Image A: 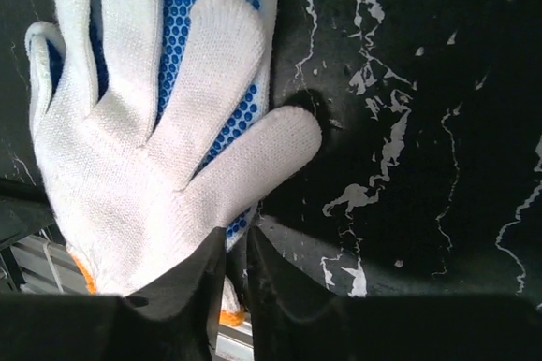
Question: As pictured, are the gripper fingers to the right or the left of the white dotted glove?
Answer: right

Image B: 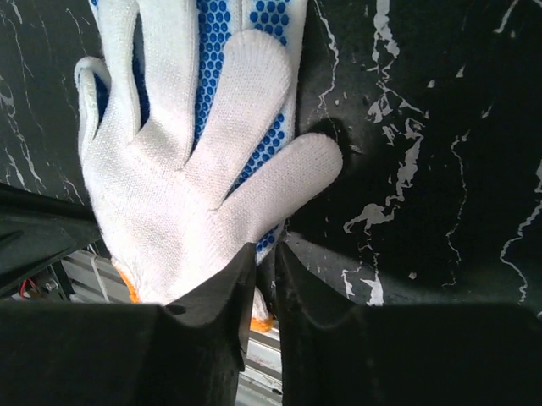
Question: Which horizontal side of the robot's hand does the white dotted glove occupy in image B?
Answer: left

